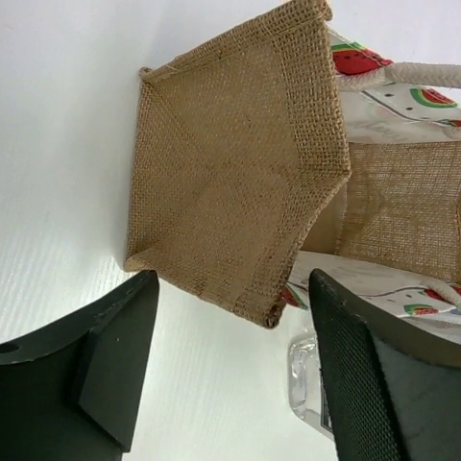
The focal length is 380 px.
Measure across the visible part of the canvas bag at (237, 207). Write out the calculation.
Real span ≈ 12.3 cm
Opposite edges: (229, 310), (254, 19)
Apparent span = √((254 - 229)² + (310 - 19)²) = 292 px
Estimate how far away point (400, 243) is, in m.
0.295
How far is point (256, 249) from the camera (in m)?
0.166
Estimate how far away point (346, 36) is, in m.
0.365
